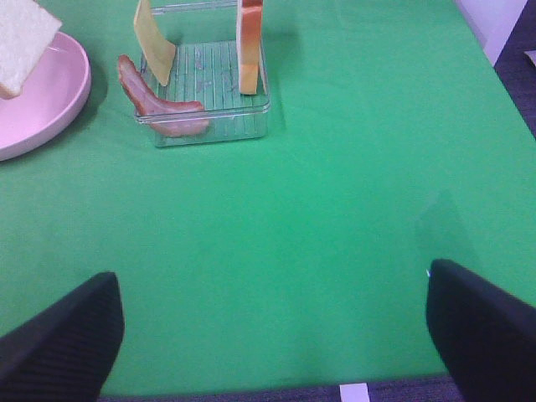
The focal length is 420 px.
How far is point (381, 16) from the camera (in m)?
0.562
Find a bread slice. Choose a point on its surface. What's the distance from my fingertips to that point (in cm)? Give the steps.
Where the fingertips would meet: at (268, 294), depth ≈ 12.0 cm
Bread slice: at (248, 50), depth ≈ 43.3 cm
Forward = object depth − fingertip depth = 43.3 − 12.0 = 31.3 cm
Right of the fingertips ≈ -2.0 cm
Down from the fingertips ≈ -17.1 cm
Total distance = √(forward² + right² + down²) = √(31.3² + (-2.0)² + (-17.1)²) = 35.7 cm
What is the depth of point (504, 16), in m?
0.596
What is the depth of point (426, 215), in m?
0.382
